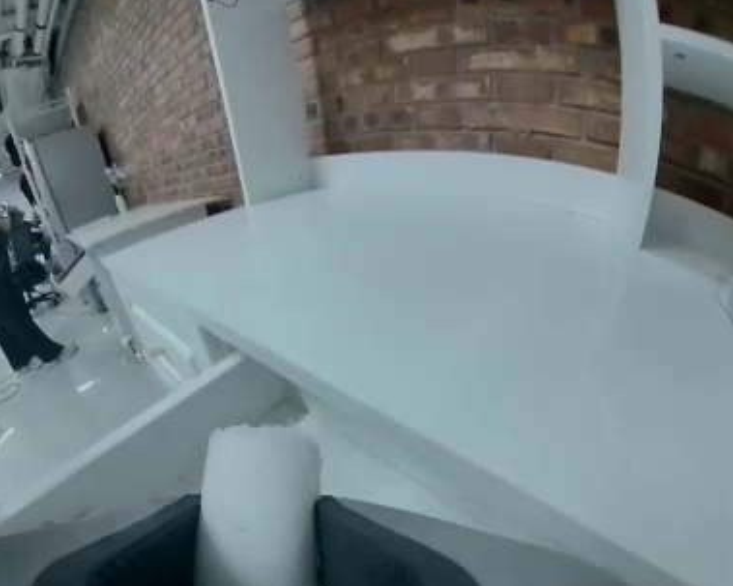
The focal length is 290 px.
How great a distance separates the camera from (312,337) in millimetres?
175

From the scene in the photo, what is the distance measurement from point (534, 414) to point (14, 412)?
2130 millimetres

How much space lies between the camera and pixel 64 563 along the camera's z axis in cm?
2.3

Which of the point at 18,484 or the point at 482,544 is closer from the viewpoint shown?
the point at 482,544

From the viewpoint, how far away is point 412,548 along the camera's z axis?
62mm

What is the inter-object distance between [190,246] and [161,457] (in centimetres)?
32.2

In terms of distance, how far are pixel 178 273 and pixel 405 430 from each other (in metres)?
0.298

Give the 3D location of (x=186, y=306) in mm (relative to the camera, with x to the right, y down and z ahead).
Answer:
(-155, 7, 224)

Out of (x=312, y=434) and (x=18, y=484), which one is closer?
(x=312, y=434)

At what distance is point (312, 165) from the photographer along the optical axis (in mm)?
799

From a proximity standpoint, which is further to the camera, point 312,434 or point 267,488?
point 312,434

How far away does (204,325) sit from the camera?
21.4 centimetres

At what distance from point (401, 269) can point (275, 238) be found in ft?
0.623

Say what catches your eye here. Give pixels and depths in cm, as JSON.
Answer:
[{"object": "roll", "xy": [258, 501], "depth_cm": 7.7}, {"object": "open white desk drawer", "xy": [136, 430], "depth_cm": 14.9}]

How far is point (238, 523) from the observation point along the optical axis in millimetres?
71

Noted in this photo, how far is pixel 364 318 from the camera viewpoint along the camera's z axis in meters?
0.196

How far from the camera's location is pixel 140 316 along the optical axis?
395mm

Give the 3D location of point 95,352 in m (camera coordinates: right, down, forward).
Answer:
(-1.693, 0.318, 1.311)
